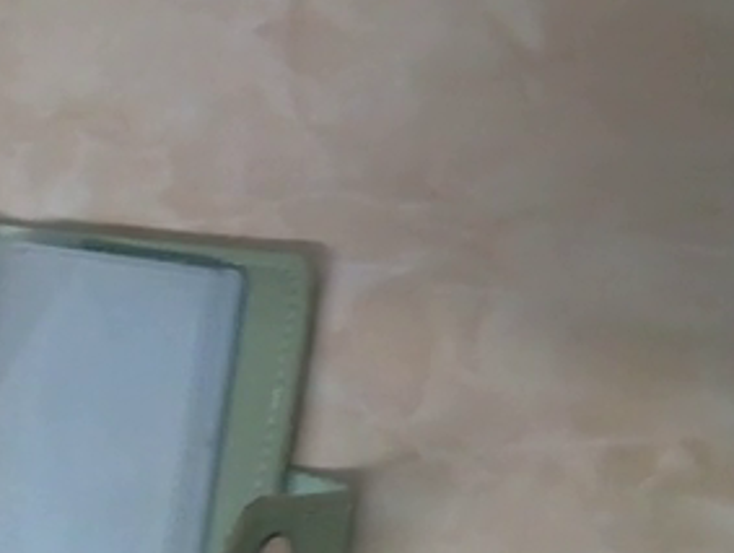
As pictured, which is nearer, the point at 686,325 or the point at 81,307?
the point at 686,325

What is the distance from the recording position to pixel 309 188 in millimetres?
210

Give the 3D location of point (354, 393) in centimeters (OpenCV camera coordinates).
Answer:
(-0.3, 2.2, 20.1)

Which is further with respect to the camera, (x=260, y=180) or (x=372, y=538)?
(x=260, y=180)

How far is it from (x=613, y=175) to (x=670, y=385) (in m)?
0.038

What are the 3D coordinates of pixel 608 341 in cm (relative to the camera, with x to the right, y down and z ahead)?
(4.2, 1.1, 18.4)

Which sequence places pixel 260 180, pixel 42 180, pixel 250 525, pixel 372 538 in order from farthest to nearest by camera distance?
pixel 42 180
pixel 260 180
pixel 372 538
pixel 250 525

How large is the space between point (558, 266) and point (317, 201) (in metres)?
0.051

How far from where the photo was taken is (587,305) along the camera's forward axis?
0.611 feet

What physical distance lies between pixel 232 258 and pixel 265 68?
4.2cm

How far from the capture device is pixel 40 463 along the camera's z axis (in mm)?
218

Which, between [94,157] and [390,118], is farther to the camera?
[94,157]

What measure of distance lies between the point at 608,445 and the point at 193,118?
0.111m

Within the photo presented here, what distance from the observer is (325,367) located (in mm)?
204

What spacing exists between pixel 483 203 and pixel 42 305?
100 mm

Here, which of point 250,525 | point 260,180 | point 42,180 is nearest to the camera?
point 250,525

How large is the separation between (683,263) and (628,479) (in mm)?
38

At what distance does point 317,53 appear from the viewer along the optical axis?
21.4cm

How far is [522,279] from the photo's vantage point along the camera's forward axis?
191mm

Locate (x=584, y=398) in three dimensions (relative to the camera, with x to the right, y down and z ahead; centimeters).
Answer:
(3.8, 2.1, 18.4)

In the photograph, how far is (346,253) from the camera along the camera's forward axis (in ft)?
0.674

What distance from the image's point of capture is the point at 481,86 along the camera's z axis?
199mm

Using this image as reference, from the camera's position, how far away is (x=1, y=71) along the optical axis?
24.7 cm
